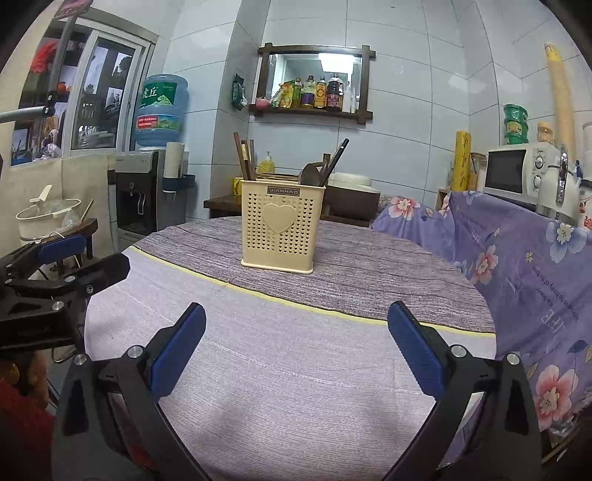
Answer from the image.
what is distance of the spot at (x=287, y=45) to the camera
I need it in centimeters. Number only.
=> 113.3
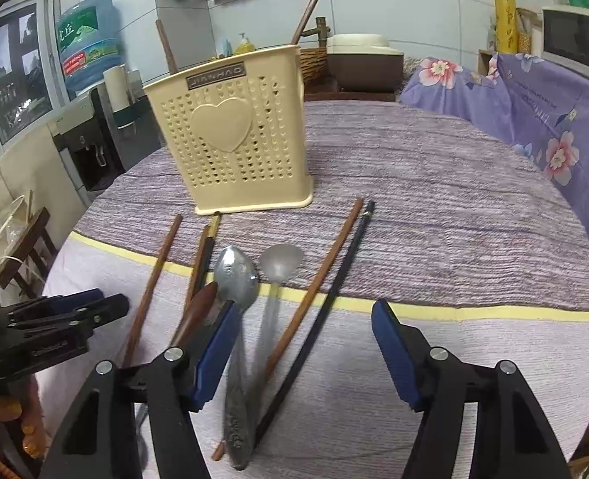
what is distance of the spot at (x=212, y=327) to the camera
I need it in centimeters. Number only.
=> 9.1
